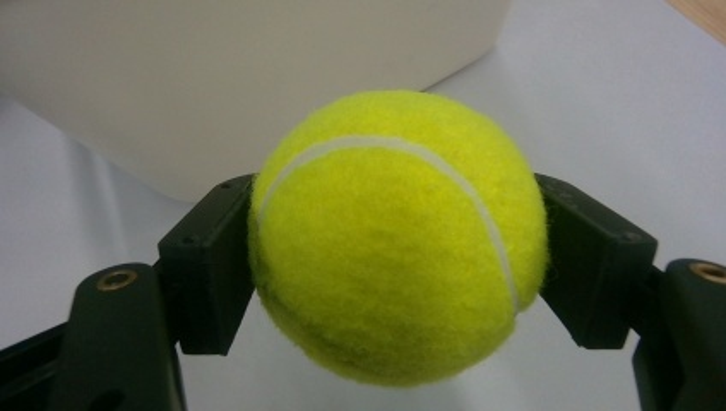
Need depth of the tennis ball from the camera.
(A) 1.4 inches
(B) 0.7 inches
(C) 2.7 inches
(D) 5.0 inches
C
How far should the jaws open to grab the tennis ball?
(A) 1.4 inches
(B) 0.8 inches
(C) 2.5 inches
C
